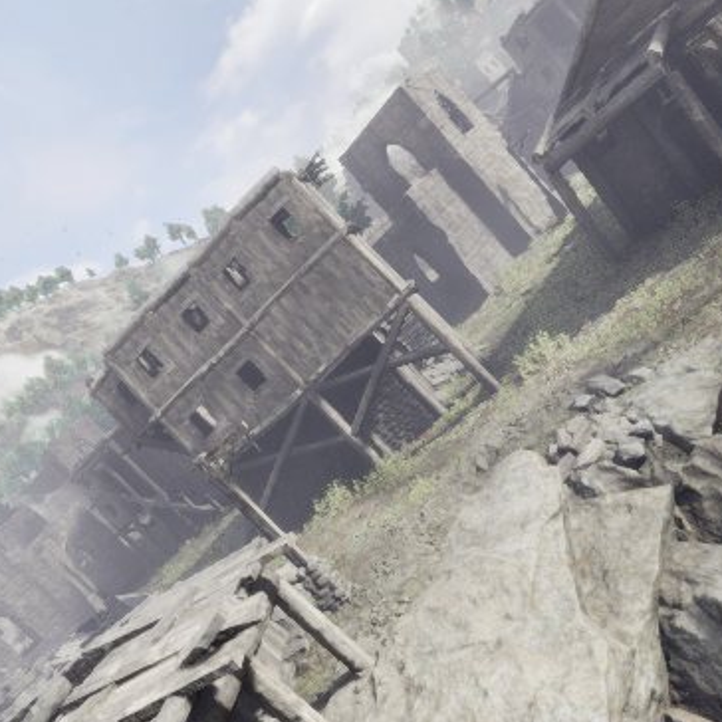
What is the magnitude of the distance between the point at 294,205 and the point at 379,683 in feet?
50.1

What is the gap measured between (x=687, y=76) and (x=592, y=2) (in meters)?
3.64

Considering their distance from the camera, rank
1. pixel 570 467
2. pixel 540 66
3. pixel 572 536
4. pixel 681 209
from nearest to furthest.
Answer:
pixel 572 536, pixel 570 467, pixel 681 209, pixel 540 66

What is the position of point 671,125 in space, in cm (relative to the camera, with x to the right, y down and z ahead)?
(983, -739, 2123)

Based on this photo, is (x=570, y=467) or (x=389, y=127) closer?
(x=570, y=467)

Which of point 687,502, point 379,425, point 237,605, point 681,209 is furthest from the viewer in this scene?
point 379,425

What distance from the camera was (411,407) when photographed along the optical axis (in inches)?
946

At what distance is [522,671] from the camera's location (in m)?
8.46

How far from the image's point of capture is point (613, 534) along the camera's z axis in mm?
11312

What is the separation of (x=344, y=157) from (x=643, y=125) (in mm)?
21392

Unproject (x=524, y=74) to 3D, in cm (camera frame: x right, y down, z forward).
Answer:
(1176, -2061, 4830)

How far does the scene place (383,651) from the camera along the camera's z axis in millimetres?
11313

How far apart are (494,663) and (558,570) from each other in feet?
7.13

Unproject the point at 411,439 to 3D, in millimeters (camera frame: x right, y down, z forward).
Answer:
(1883, 3058, 24151)

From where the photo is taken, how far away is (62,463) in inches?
2853

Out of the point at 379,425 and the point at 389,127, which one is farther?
the point at 389,127

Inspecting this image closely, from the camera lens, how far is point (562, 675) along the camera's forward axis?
7.99 metres

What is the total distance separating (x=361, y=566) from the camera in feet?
51.2

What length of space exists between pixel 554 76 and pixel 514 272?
24.9 m

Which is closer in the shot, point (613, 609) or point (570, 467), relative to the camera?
point (613, 609)

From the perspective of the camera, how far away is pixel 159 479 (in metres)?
46.0

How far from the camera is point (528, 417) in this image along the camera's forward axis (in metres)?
17.4

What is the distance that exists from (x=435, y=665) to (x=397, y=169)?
3734cm
